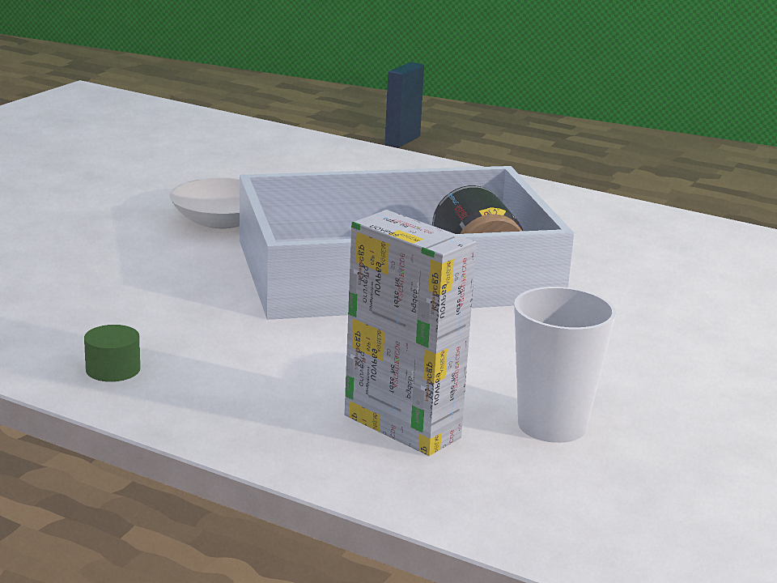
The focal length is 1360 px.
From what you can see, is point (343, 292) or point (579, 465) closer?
point (579, 465)

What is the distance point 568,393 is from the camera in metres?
1.076

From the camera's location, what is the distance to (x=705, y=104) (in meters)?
4.229

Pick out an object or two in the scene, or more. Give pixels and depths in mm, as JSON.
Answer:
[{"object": "cap", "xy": [112, 353], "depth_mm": 1148}, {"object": "bowl", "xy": [209, 201], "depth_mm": 1544}]

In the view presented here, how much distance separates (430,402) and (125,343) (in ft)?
0.913

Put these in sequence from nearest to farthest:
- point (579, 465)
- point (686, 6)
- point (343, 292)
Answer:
point (579, 465)
point (343, 292)
point (686, 6)

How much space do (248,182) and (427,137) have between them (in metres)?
2.749

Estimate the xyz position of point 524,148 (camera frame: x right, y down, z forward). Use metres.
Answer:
(0.408, -0.427, 4.066)

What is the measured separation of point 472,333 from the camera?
128.0 cm

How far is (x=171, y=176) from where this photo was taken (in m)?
1.639

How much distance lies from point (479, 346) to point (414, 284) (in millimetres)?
243

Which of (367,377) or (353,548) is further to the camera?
(367,377)

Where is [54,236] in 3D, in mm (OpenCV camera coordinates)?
(-356, -58, 1449)

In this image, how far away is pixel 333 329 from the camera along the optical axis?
1.272 metres

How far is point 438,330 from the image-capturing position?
102.6 cm

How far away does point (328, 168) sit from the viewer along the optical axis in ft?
5.554

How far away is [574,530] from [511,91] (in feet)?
11.664

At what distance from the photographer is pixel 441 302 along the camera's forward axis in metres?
1.018
